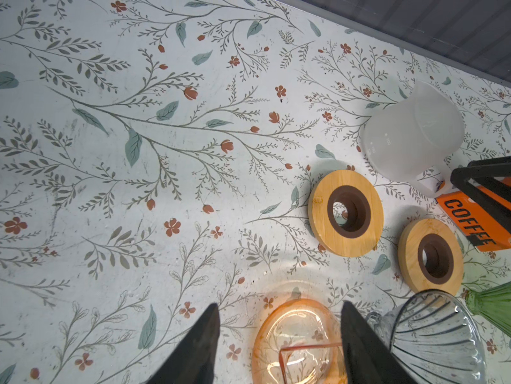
- Say the move that gets the fingers lined up with the jug at pixel 414,133. Use cm. Digits only. Use signs: + is right and down.
= [15.9, -3.3]
- Looking at the gripper, is the orange box at pixel 482,229 off to its left or its right?
= right
- Robot self-check: advance 9cm in gripper direction; still short of the jug at pixel 414,133? Return a boolean.
= True
- How far in the gripper's pointing direction does the orange box at pixel 482,229 lie beyond the fingertips in cm? Digits only.
= 19.4
